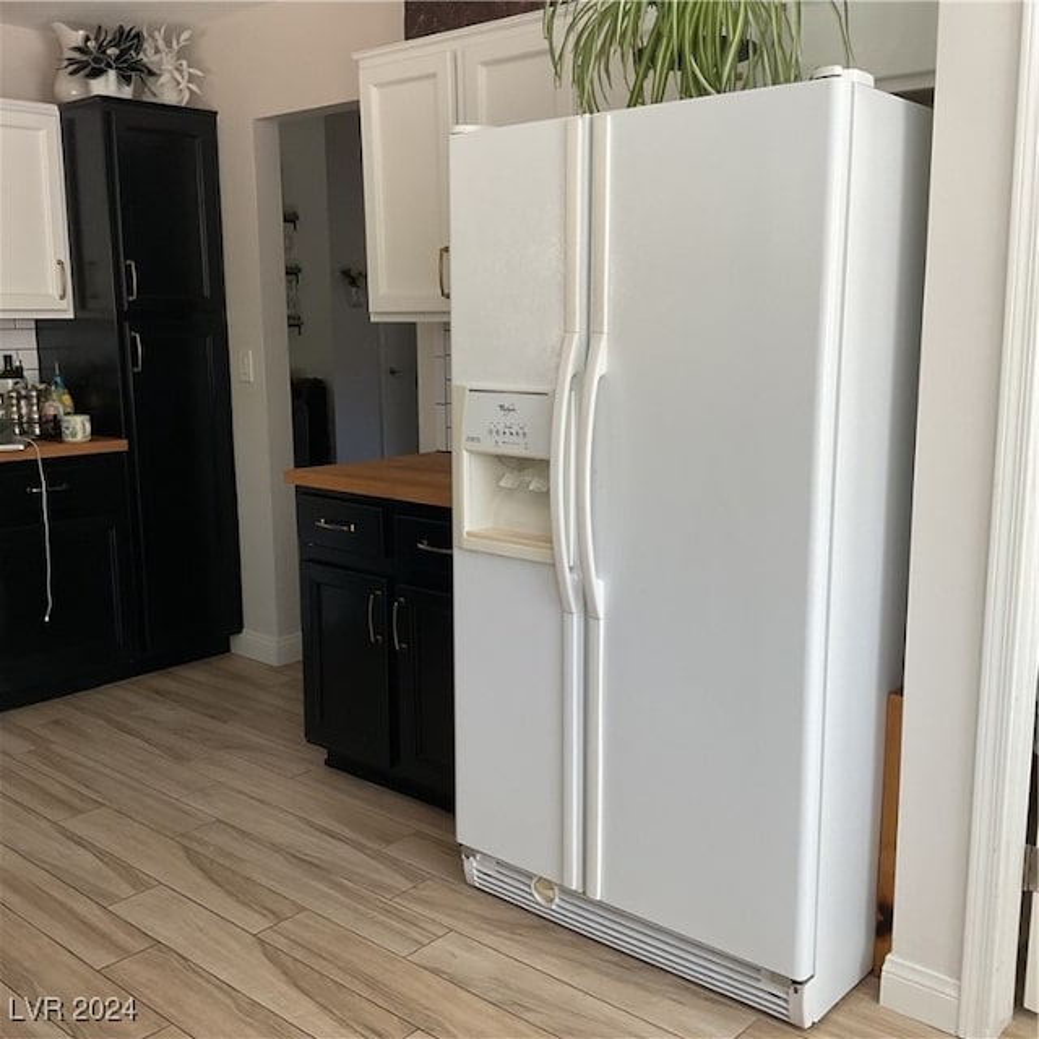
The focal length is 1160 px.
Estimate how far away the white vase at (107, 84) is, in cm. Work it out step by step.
Edge pixels: (86, 82), (133, 86)
Actual size ≈ 16.5 cm
Apparent size = sqrt((133 - 86)^2 + (86 - 82)^2) = 47 px
Depth = focal length * actual size / apparent size = 1160 * 16.5 / 47 = 407.2 cm
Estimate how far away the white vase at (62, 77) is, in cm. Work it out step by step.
Edge pixels: (64, 24), (67, 102)
Actual size ≈ 27.7 cm
Apparent size = sqrt((67 - 64)^2 + (102 - 24)^2) = 78 px
Depth = focal length * actual size / apparent size = 1160 * 27.7 / 78 = 411.9 cm
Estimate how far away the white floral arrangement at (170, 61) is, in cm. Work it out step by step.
Edge pixels: (174, 29), (174, 105)
Actual size ≈ 27.6 cm
Apparent size = 105 - 29 = 76 px
Depth = focal length * actual size / apparent size = 1160 * 27.6 / 76 = 421.3 cm
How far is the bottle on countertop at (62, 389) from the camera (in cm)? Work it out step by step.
Edge pixels: (54, 363), (74, 413)
Actual size ≈ 19.5 cm
Apparent size = sqrt((74 - 54)^2 + (413 - 363)^2) = 54 px
Depth = focal length * actual size / apparent size = 1160 * 19.5 / 54 = 418.9 cm
